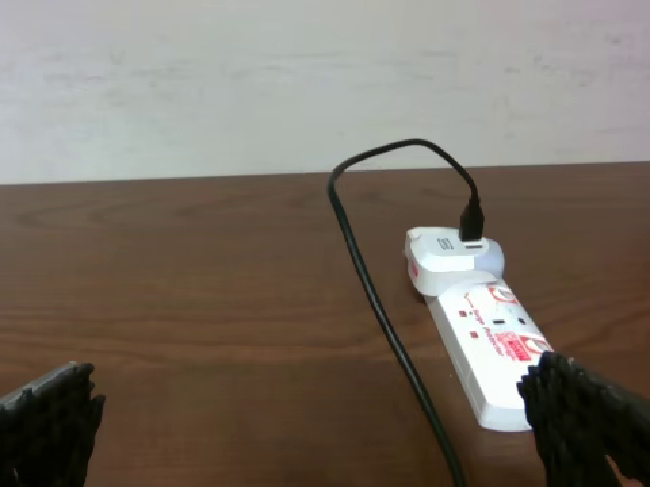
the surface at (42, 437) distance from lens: 7.8 cm.
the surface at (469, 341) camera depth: 30.7 cm.
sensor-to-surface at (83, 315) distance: 36.4 cm.
